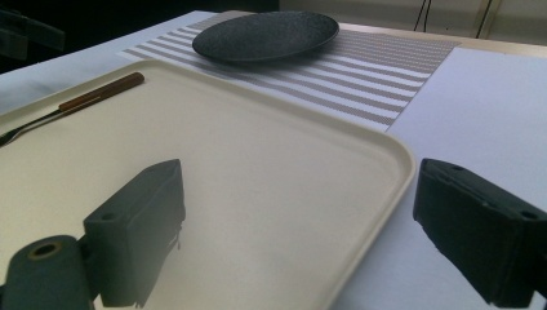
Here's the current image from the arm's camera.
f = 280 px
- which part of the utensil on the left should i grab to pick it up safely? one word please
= handle
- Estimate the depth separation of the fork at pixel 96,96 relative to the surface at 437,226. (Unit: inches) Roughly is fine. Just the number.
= 9
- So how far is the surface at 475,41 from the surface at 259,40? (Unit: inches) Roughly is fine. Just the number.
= 12
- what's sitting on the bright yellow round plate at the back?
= the plate's dark, not yellow, and looks empty
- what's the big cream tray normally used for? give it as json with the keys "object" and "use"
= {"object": "tray", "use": "carrying or serving food and dishes"}
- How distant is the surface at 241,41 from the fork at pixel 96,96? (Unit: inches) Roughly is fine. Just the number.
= 8
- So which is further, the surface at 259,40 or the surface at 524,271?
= surface at 259,40
